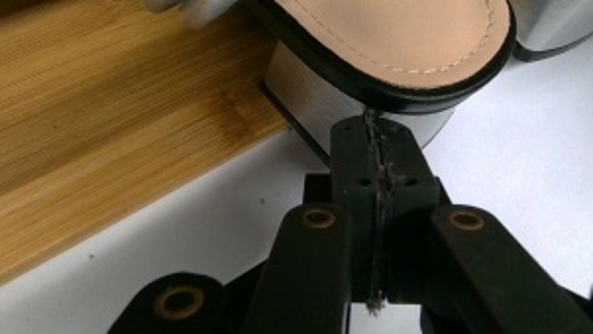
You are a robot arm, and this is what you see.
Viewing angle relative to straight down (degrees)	19
